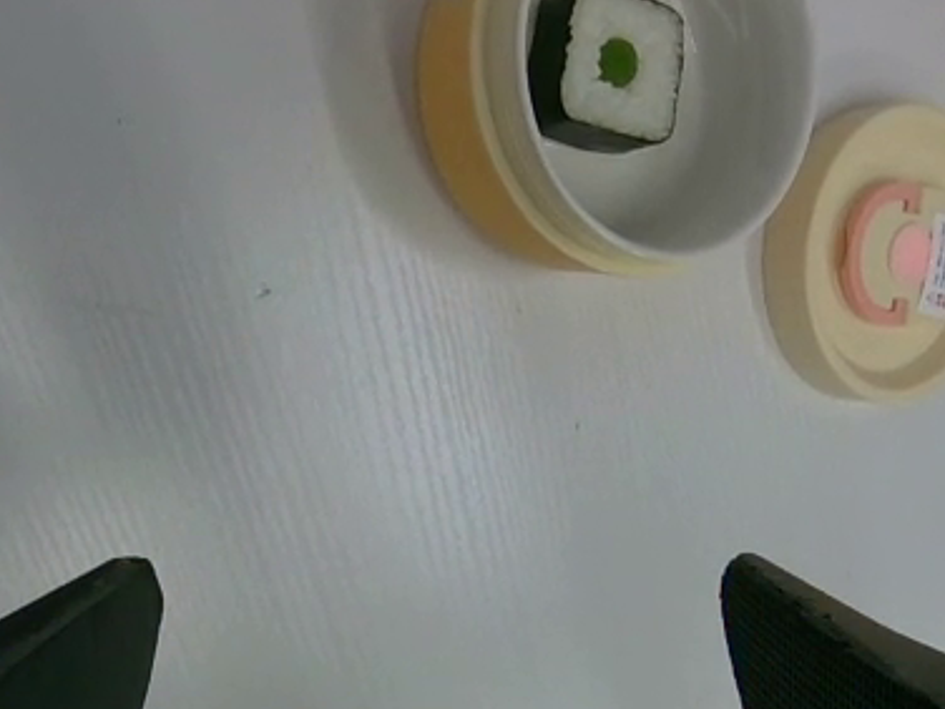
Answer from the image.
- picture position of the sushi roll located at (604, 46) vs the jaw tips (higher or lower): higher
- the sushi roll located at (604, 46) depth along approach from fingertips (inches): 7.5
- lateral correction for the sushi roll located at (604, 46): right
